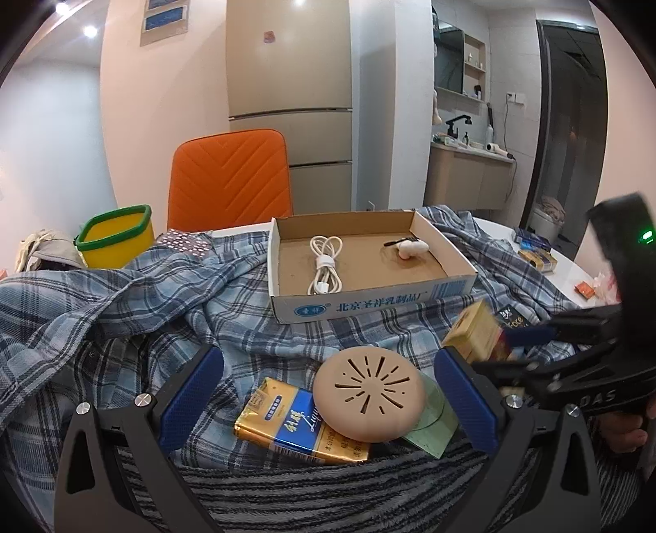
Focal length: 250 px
| range pixel (x=410, y=318) to pixel (x=445, y=470) (centimetres) | 17.1 |
| front-most of pixel (x=446, y=384), pixel (x=341, y=306) | pixel (x=446, y=384) |
| more distant of pixel (x=410, y=318) / pixel (x=445, y=470) | pixel (x=410, y=318) |
